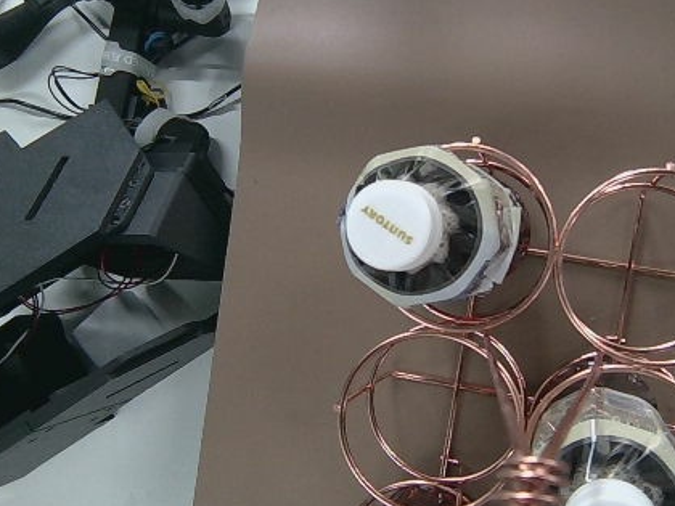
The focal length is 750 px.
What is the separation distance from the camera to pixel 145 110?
1.926 ft

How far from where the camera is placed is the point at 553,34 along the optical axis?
1.442 feet

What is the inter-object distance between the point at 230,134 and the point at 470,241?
1.121 ft

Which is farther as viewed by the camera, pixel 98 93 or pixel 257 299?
pixel 98 93

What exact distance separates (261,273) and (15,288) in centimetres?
14.3

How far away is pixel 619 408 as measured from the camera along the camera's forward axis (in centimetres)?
30.4

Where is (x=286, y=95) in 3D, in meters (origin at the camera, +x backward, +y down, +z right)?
(-0.481, -0.100, -0.032)

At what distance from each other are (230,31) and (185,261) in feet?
0.64

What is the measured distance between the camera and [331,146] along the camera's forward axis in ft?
1.55

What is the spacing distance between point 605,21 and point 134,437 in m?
0.46

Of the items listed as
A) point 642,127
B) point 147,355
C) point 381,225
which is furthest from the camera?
point 147,355

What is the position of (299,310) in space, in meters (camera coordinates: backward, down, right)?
(-0.477, 0.037, -0.024)

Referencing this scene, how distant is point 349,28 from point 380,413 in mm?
242

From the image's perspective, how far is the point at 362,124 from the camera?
0.47 metres

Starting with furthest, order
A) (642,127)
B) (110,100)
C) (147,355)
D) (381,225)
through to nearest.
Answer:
(110,100)
(147,355)
(642,127)
(381,225)

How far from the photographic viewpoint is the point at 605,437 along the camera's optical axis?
280 millimetres

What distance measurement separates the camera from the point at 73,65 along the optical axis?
0.63 m

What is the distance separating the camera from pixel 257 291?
48.4 cm

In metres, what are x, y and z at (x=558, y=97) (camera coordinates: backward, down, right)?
(-0.438, -0.093, 0.132)

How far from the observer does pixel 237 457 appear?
1.598 ft

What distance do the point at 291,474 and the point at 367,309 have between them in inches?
4.59

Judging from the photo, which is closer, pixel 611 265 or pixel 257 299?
pixel 611 265

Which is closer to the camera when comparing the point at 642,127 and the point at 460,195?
the point at 460,195
